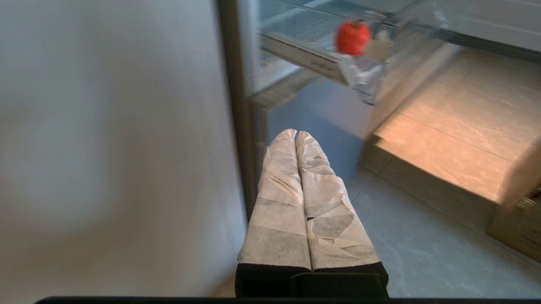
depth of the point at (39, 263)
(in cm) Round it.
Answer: 46 centimeters
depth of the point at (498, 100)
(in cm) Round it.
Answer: 195 centimeters
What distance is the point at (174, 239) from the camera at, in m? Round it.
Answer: 0.70 meters
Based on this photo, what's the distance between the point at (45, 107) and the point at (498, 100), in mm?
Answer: 2519 millimeters
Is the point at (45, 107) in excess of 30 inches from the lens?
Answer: no
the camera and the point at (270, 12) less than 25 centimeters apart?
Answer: no
